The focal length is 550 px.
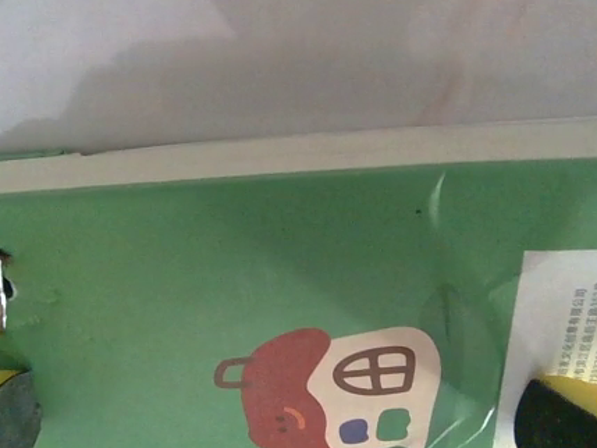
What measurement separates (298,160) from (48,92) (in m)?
0.041

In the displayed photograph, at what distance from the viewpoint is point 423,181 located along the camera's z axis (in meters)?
0.075

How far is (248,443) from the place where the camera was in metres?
0.099

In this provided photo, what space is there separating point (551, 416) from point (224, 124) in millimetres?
68

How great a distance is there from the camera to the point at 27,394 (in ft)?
0.297

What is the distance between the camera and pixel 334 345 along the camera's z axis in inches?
3.47

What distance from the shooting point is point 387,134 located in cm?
8.4

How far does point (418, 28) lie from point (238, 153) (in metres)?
0.032

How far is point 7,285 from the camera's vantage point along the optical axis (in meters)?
0.083

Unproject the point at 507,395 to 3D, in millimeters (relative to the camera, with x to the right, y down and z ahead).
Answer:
(35, 29, 94)

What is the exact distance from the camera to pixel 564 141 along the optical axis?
0.078m

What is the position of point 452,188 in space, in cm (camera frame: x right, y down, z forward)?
(2.1, -0.5, 7.5)

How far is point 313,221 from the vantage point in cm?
7.8

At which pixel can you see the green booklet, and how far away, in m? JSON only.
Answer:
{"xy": [247, 288], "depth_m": 0.083}

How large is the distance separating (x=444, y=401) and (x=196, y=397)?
4.2 centimetres
